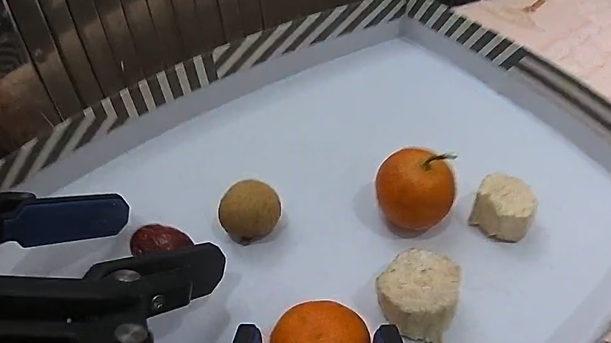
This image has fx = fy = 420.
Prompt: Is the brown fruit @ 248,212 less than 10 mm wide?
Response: no

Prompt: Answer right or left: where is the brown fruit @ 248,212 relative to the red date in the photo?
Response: right

